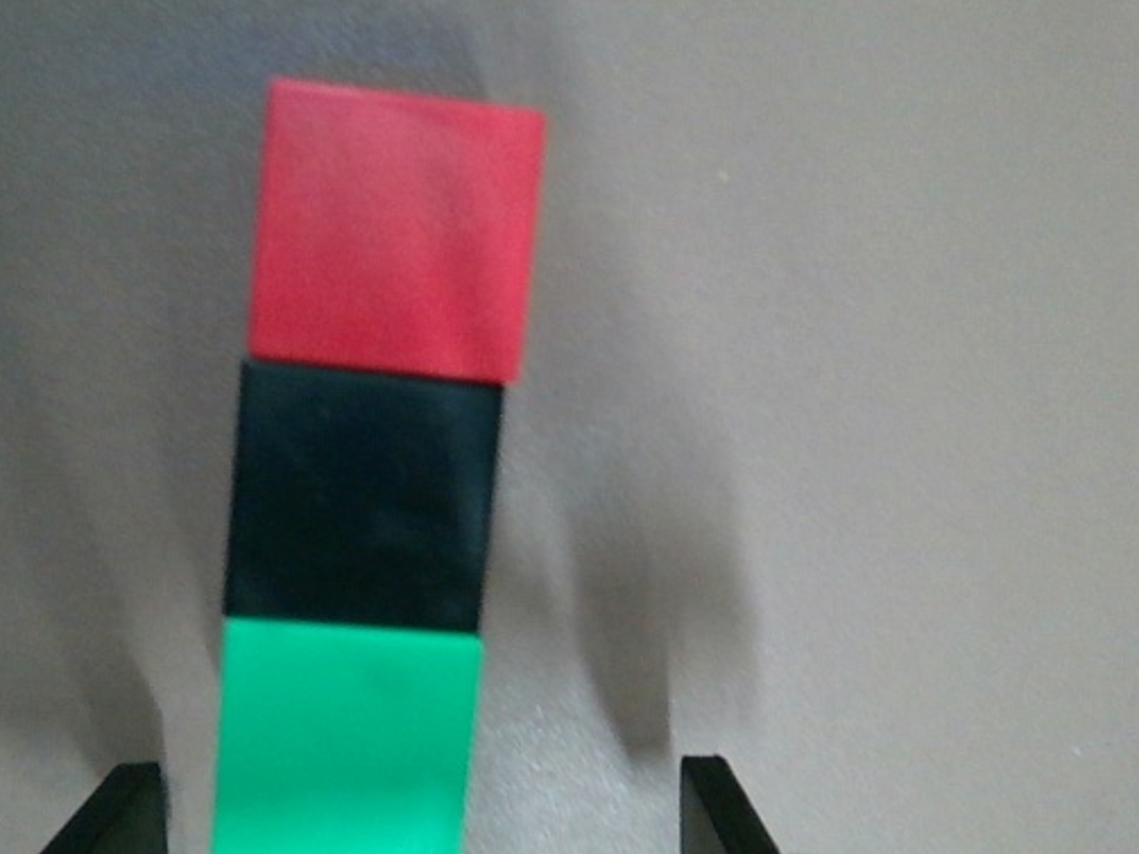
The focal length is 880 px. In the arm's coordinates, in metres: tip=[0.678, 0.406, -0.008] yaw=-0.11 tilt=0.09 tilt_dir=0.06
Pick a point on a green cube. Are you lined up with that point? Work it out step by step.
Green cube: pixel (347, 750)
Going straight down, the gripper lands at: (423, 773)
Offset right in the picture ~ -0.012 m
Offset up in the picture ~ 0.023 m
Picture right, in the arm's axes = (cos(yaw), sin(yaw)) = (cos(-0.11), sin(-0.11)) = (0.994, -0.110)
Picture up, in the arm's axes = (-sin(yaw), cos(yaw)) = (0.110, 0.994)
Move = offset right * picture right + offset up * picture up = -0.012 * (0.994, -0.110) + 0.023 * (0.110, 0.994) = (-0.009, 0.024) m
New position = tip + move = (0.678, 0.406) + (-0.009, 0.024) = (0.669, 0.430) m
Length of the move = sqrt((-0.009)**2 + 0.024**2) = 0.026 m
Lined up (within 0.02 m)? 0.026 >= 0.02, so no
